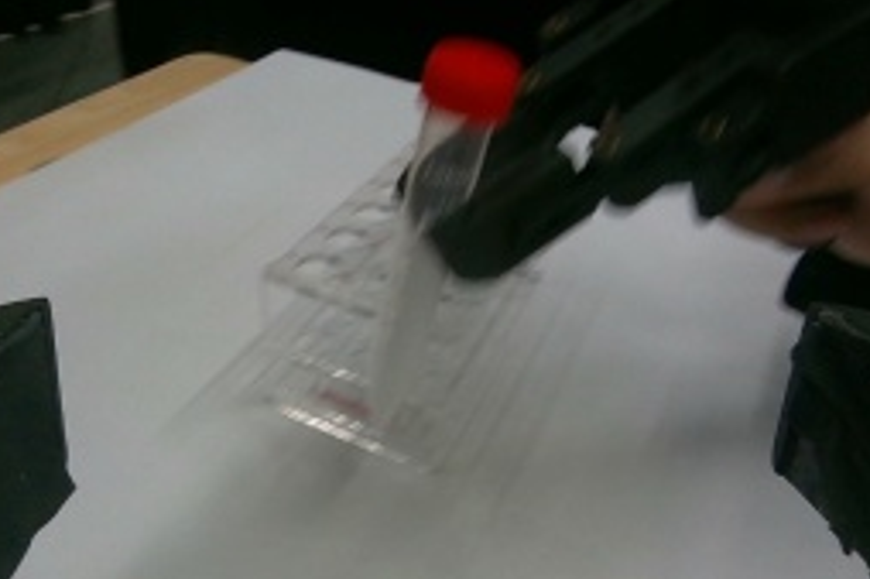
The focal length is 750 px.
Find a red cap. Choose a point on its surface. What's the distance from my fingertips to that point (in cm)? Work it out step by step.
Where the fingertips would meet: pixel (412, 351), depth ≈ 11.4 cm
Red cap: pixel (474, 70), depth ≈ 16.6 cm
Forward = object depth - fingertip depth = 16.6 - 11.4 = 5.2 cm
Right of the fingertips ≈ 1.8 cm
Down from the fingertips ≈ -5.9 cm
Total distance = √(forward² + right² + down²) = √(5.2² + 1.8² + (-5.9)²) = 8.1 cm
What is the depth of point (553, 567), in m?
0.270
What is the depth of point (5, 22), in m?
2.301
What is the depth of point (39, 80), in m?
2.133
